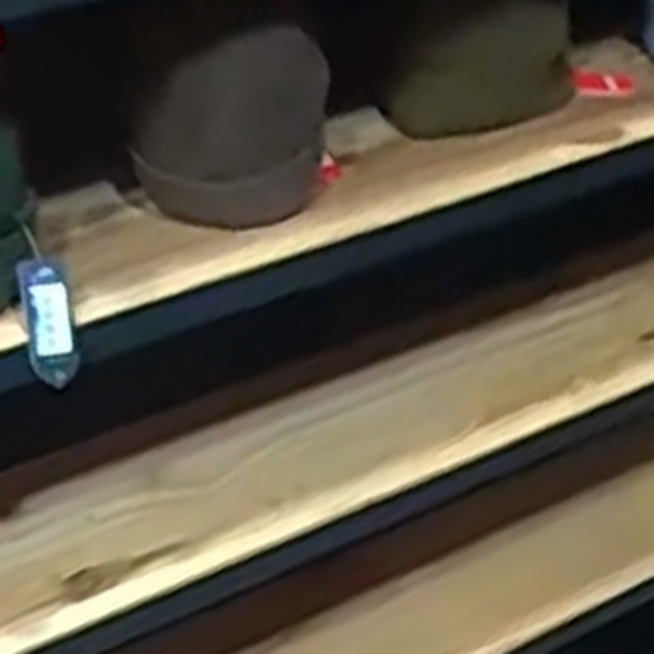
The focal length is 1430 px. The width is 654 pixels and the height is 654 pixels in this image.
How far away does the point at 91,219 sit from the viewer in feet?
3.133

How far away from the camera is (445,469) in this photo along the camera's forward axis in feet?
3.564

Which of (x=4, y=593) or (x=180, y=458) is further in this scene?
(x=180, y=458)

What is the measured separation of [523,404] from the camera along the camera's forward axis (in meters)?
1.138

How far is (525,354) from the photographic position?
1181 mm

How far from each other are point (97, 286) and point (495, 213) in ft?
0.910

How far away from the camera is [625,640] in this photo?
1854 millimetres

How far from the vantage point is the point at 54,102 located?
2.750 feet

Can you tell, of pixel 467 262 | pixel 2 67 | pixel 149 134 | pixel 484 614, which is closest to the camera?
pixel 2 67

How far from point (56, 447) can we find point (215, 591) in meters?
0.172

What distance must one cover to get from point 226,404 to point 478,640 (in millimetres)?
303

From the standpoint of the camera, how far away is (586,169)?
3.264ft

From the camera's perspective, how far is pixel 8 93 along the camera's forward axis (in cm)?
81.4

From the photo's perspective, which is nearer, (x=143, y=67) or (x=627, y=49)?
(x=143, y=67)

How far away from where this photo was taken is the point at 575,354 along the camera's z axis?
1.181 meters

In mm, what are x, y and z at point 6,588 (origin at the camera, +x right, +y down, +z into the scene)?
(-217, 176, 993)

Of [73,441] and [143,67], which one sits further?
[73,441]

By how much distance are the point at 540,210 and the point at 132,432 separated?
362 millimetres

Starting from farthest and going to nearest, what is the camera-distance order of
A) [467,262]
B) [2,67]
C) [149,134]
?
[467,262], [149,134], [2,67]

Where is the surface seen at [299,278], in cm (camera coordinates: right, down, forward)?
(-1.8, -3.1, 91.5)

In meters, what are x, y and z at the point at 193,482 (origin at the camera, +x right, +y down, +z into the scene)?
(-0.099, 0.114, 1.076)

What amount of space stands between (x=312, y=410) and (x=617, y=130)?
1.069ft

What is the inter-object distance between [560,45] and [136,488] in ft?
1.485
